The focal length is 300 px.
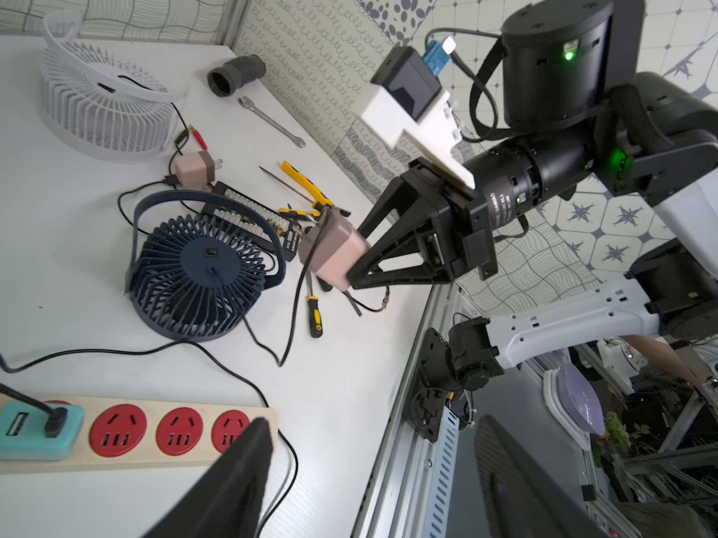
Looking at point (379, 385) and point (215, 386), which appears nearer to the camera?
point (215, 386)

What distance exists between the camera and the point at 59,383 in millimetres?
278

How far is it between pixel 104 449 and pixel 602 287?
1.905 feet

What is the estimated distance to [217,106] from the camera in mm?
580

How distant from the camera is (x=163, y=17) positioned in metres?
0.570

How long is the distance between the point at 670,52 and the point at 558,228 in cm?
30.5

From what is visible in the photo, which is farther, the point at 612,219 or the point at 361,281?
the point at 612,219

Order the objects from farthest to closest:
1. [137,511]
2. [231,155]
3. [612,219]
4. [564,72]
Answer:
[612,219] > [231,155] > [137,511] > [564,72]

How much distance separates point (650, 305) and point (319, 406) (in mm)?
445

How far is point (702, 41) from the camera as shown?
41.4 centimetres

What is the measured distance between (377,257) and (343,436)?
272 mm

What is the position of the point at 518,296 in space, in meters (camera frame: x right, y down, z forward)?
(0.401, 0.063, 0.739)

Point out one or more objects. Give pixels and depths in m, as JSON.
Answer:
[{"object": "teal USB adapter", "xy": [33, 430], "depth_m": 0.204}]

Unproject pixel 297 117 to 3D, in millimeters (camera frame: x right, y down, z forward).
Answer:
(-151, -353, 752)

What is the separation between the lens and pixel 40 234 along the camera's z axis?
324mm

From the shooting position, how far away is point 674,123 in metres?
0.202

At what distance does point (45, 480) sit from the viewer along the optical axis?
24.8 cm

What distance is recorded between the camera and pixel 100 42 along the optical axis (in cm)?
49.1
